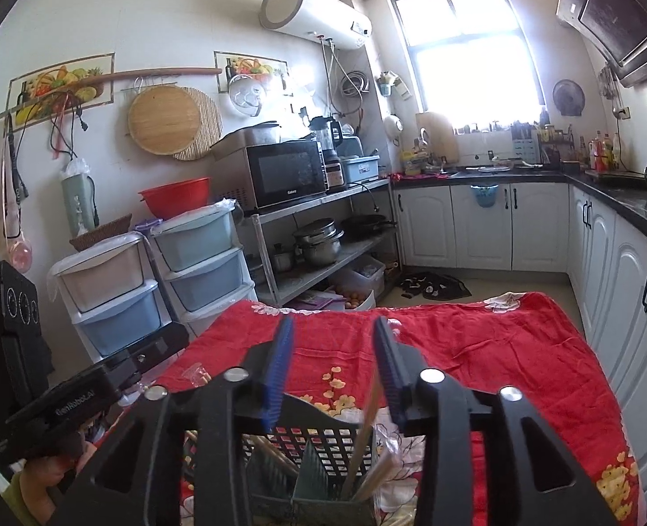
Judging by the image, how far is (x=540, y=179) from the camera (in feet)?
3.90

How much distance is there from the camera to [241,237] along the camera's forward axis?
1.17 meters

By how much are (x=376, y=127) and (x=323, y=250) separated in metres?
1.28

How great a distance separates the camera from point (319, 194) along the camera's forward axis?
1.36m

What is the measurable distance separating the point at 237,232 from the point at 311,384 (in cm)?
87.9

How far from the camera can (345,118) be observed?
1.99 m

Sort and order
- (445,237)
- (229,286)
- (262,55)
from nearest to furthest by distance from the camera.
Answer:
(229,286) < (262,55) < (445,237)

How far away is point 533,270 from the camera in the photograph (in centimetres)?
141.6

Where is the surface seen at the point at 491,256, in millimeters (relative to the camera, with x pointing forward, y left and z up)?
(1593, -1131, 37)

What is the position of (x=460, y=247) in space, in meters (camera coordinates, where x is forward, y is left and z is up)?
(1.706, -0.945, 0.104)

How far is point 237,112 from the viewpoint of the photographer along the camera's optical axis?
1.29m

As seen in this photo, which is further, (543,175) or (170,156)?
(543,175)

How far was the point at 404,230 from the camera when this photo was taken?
6.303 ft

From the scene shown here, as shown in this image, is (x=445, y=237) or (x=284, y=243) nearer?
(x=284, y=243)

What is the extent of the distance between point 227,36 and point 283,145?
94.7cm

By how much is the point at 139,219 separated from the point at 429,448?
1.25 m

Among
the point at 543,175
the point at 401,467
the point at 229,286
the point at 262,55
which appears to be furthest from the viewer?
the point at 262,55

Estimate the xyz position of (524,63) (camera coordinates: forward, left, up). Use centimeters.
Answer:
(128.4, -161.6, 161.3)

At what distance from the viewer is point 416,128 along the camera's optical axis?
6.658 ft

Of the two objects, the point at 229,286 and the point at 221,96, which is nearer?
the point at 229,286

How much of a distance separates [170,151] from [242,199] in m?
0.43

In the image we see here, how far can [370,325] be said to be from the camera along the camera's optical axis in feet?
1.75

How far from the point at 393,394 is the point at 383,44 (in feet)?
9.16
